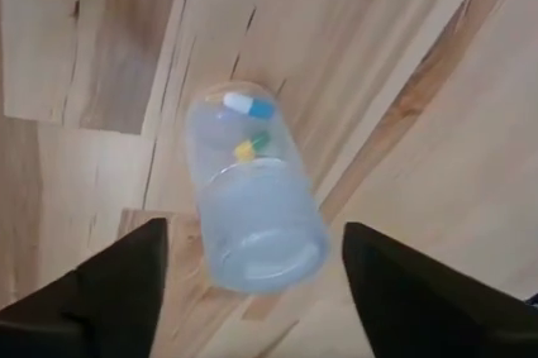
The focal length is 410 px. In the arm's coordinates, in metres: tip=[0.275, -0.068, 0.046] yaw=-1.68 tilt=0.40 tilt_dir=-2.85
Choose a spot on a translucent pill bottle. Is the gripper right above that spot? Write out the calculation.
Translucent pill bottle: pixel (253, 195)
Going straight down, the gripper lands at: (262, 243)
Gap right in the picture ≈ -0.001 m
Gap up in the picture ≈ 0.009 m
Picture right, in the arm's axes = (cos(yaw), sin(yaw)) = (cos(-1.68), sin(-1.68)) = (-0.109, -0.994)
Picture up, in the arm's axes = (-sin(yaw), cos(yaw)) = (0.994, -0.109)
Move = gap right · picture right + gap up · picture up = -0.001 · (-0.109, -0.994) + 0.009 · (0.994, -0.109) = (0.009, 0.000) m
New position = tip + move = (0.275, -0.068) + (0.009, 0.000) = (0.284, -0.068) m
Distance to move = √(0.009² + 0.000²) = 0.009 m
Lined up (within 0.02 m)? 0.009 < 0.02, so yes
